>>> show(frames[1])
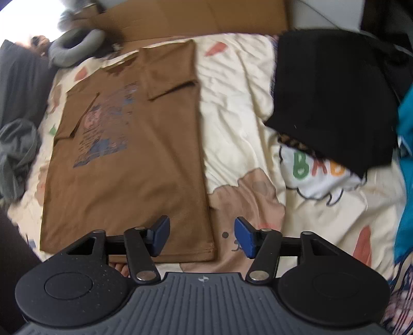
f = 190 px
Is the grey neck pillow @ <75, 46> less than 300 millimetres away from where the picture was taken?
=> no
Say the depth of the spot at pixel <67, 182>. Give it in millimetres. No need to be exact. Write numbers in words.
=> four hundred forty-seven millimetres
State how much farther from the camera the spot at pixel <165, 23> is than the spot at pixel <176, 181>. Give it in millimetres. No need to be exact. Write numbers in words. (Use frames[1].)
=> one hundred ninety-four millimetres
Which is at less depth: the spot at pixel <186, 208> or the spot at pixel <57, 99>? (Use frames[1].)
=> the spot at pixel <186, 208>
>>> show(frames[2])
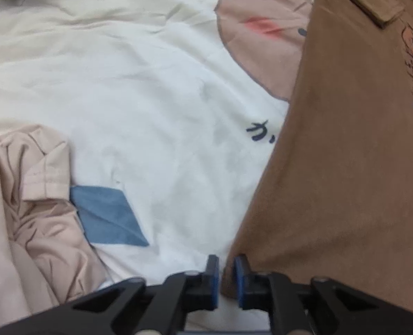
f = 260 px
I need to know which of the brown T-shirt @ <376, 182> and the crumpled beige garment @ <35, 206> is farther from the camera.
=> the brown T-shirt
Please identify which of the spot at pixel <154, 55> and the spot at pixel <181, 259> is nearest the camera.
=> the spot at pixel <181, 259>
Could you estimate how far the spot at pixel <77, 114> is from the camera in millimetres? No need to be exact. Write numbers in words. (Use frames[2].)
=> one hundred fifty-seven millimetres
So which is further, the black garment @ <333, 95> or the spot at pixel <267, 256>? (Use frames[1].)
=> the black garment @ <333, 95>
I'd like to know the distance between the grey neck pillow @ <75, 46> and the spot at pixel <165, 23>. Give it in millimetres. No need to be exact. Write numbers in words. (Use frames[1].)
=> four hundred twenty-seven millimetres
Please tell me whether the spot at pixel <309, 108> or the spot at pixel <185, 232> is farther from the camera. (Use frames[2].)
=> the spot at pixel <309, 108>
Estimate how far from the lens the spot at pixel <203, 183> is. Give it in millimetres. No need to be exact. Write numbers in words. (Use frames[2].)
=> one hundred sixty-one millimetres
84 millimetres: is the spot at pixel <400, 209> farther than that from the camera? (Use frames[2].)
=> yes
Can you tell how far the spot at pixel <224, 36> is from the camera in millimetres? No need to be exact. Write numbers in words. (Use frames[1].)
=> four hundred seventy-seven millimetres
